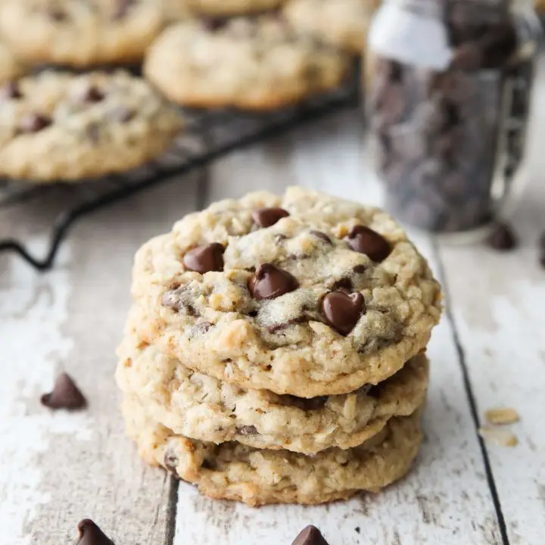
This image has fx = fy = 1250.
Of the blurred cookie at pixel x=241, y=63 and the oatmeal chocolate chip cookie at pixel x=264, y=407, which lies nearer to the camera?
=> the oatmeal chocolate chip cookie
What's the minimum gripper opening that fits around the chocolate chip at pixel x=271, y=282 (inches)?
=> Somewhere near 0.5in.
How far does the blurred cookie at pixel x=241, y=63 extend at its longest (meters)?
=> Approximately 0.079m.
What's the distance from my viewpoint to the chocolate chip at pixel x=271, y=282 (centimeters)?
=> That's 31.6cm.
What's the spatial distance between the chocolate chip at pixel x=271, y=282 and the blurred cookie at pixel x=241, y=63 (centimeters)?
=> That's roughly 18.3cm.
